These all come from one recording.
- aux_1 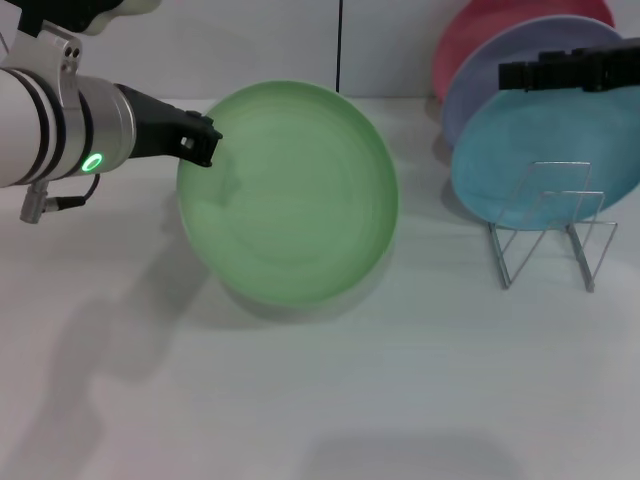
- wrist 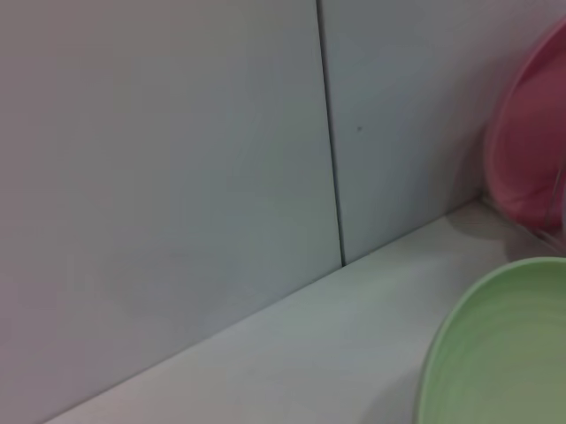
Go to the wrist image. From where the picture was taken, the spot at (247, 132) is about 37.4 centimetres away.
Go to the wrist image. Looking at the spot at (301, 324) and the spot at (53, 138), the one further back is the spot at (301, 324).
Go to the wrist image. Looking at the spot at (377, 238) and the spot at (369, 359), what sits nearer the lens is the spot at (369, 359).
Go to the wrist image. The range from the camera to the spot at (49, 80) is 29.2 centimetres.
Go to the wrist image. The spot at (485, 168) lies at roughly 45.0 centimetres from the camera.
